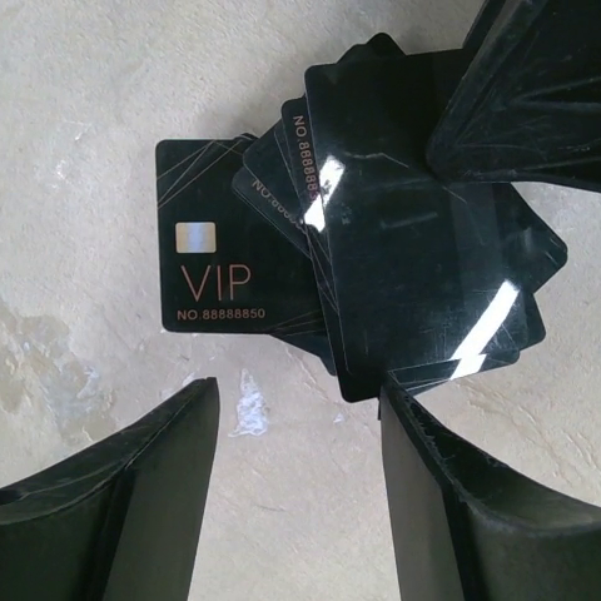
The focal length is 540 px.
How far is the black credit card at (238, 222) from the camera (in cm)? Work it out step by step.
Actual span ~ 5.4 cm
Edges: (235, 140), (243, 331)
Apparent span = sqrt((243 - 235)**2 + (331 - 140)**2) = 191 px
Distance = focal length * actual span / apparent span = 540 * 5.4 / 191 = 15.3 cm
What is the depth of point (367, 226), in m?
0.14
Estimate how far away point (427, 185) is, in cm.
14.1
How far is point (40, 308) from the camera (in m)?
0.20
